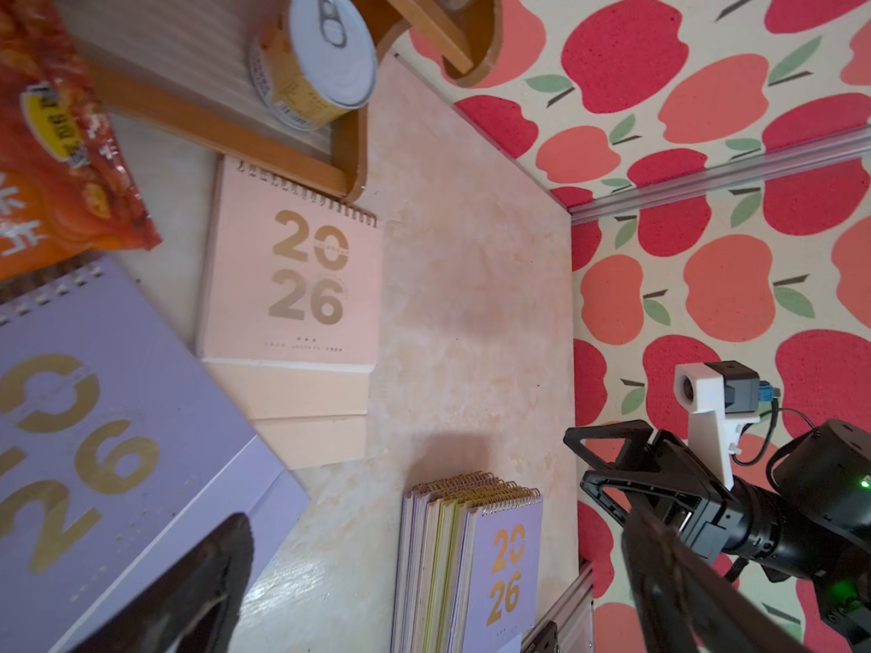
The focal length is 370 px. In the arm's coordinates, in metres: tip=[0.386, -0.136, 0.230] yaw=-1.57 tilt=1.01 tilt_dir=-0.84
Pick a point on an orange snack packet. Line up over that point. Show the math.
Orange snack packet: pixel (26, 192)
Going straight down, the gripper lands at: (179, 437)
Error right in the image ≈ -0.077 m
Error up in the image ≈ 0.115 m
Image right, in the arm's axes = (cos(yaw), sin(yaw)) = (cos(-1.57), sin(-1.57)) = (0.001, -1.000)
Image up, in the arm's axes = (-sin(yaw), cos(yaw)) = (1.000, 0.001)
Move = error right * image right + error up * image up = -0.077 * (0.001, -1.000) + 0.115 * (1.000, 0.001) = (0.115, 0.077) m
Target = tip + move = (0.386, -0.136) + (0.115, 0.077) = (0.501, -0.059) m
Length of the move = sqrt(0.115^2 + 0.077^2) = 0.138 m
Already lined up (within 0.02 m)? 0.138 >= 0.02, so no
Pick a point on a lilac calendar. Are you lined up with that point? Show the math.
Lilac calendar: pixel (84, 439)
Going straight down, the gripper lands at: (179, 437)
Error right in the image ≈ -0.044 m
Error up in the image ≈ 0.005 m
Image right, in the arm's axes = (cos(yaw), sin(yaw)) = (cos(-1.57), sin(-1.57)) = (0.001, -1.000)
Image up, in the arm's axes = (-sin(yaw), cos(yaw)) = (1.000, 0.001)
Move = error right * image right + error up * image up = -0.044 * (0.001, -1.000) + 0.005 * (1.000, 0.001) = (0.005, 0.044) m
Target = tip + move = (0.386, -0.136) + (0.005, 0.044) = (0.391, -0.092) m
Length of the move = sqrt(0.005^2 + 0.044^2) = 0.044 m
Lined up (within 0.02 m)? 0.044 >= 0.02, so no
